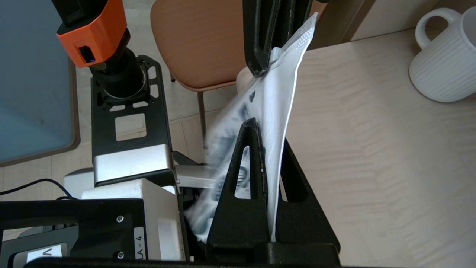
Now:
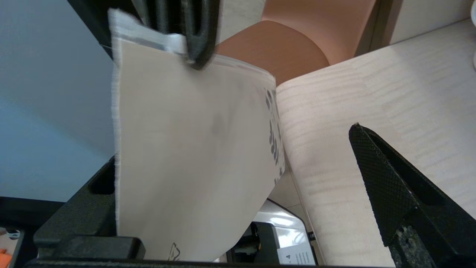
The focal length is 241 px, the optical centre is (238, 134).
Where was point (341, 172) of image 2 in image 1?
[304, 157]
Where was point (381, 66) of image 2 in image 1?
[342, 61]
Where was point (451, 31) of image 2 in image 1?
[396, 38]
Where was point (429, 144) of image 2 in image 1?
[372, 137]
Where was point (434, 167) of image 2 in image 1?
[374, 156]
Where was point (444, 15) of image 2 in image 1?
[395, 23]
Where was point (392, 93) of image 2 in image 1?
[348, 88]
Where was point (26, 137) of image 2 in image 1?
out of view
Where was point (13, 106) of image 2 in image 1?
out of view
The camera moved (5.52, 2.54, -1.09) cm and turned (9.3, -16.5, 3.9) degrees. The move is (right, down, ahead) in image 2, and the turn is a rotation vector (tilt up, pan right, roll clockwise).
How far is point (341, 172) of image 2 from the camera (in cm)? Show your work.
Same point in image 1: (304, 157)
Lens distortion: small
With the camera's turn undone = (304, 157) rotated by (-9.3, 16.5, -3.9) degrees = (394, 196)
Shift in x = 394 − 341 = 53 px
Pixels from centre = 394 − 238 = 156 px
Depth = (focal length × move right − pixels from centre × move ahead) / shift = (241 × 5.52 − 156 × (-1.09)) / 53 = (1330.32 − (-170.04)) / 53 = 1500.36 / 53 = 28.3 cm
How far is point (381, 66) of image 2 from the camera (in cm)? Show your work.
Same point in image 1: (342, 61)
Lens distortion: small
With the camera's turn undone = (342, 61) rotated by (-9.3, 16.5, -3.9) degrees = (427, 82)
Shift in x = 427 − 381 = 46 px
Pixels from centre = 427 − 238 = 189 px
Depth = (focal length × move right − pixels from centre × move ahead) / shift = (241 × 5.52 − 189 × (-1.09)) / 46 = (1330.32 − (-206.01)) / 46 = 1536.33 / 46 = 33.4 cm
